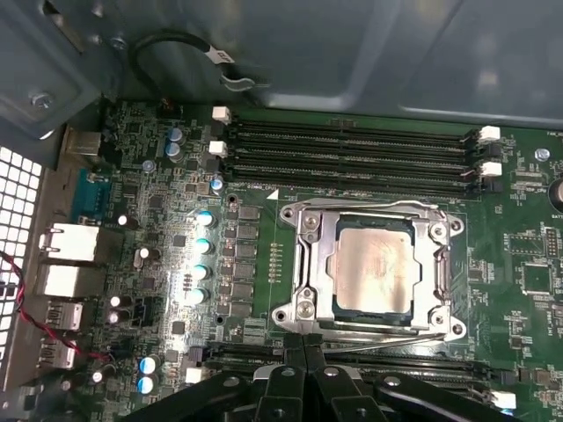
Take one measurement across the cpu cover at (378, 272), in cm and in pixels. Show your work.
Physical size ≈ 8.3 cm
Edges: (294, 270), (450, 274)
Size in the image = √((450 - 294)² + (274 - 270)²) = 156 px
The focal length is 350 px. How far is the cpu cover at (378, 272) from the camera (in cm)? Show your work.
Distance = focal length · physical size / size in the image = 350 · 8.3 / 156 = 18.6 cm
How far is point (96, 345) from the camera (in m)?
0.181
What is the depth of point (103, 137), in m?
0.180
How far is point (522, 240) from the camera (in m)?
0.193
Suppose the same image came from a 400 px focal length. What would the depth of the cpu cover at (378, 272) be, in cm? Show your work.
Distance = focal length · physical size / size in the image = 400 · 8.3 / 156 = 21.3 cm
